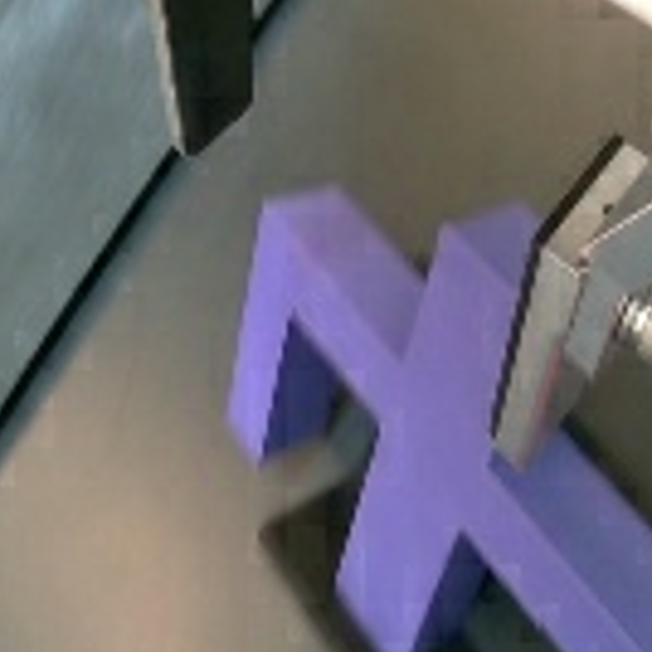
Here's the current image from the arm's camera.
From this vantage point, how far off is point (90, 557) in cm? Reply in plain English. Point (90, 557) has a depth from the camera of 31.9 cm.
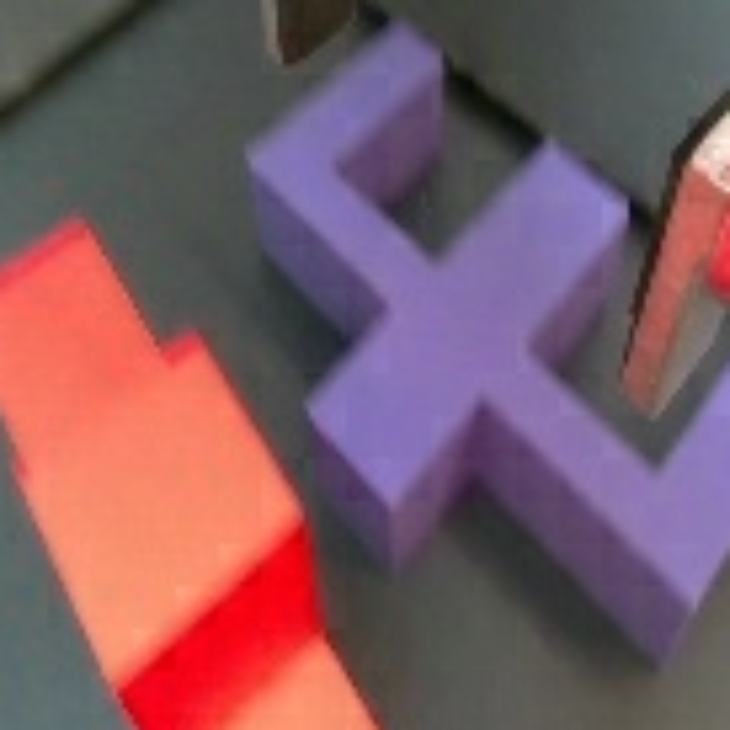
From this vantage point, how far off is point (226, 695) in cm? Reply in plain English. Point (226, 695) has a depth from the camera of 13.3 cm.
